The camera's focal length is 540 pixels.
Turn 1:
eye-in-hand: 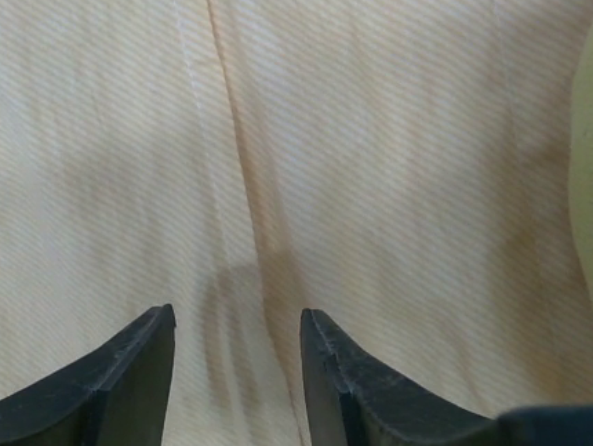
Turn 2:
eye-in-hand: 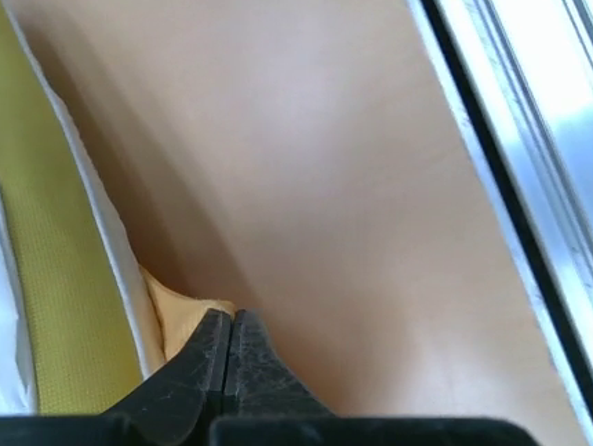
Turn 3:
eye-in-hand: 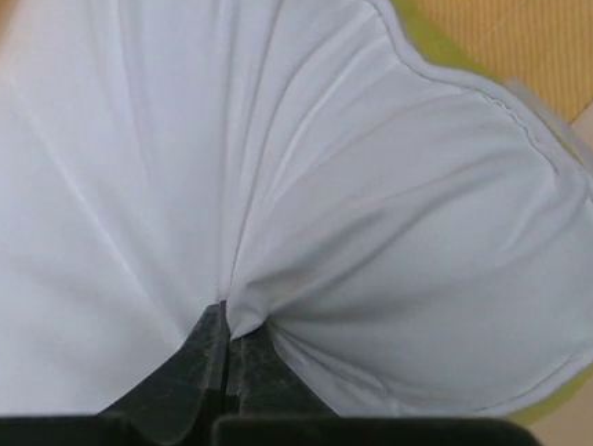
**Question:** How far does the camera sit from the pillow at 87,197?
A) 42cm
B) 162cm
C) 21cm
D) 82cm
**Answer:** C

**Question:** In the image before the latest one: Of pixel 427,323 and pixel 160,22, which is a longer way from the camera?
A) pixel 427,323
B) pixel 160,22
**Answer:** B

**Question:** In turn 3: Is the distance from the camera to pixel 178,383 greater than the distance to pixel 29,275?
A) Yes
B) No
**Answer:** B

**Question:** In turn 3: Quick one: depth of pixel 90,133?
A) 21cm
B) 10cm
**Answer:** A

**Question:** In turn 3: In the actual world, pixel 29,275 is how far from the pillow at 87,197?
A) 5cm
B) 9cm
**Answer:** A

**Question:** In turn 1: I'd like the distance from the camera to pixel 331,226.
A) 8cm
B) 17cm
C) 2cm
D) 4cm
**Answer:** B

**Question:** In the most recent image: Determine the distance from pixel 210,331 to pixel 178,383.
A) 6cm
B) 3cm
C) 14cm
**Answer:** B

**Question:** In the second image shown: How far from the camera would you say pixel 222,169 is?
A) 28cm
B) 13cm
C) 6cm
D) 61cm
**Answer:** A

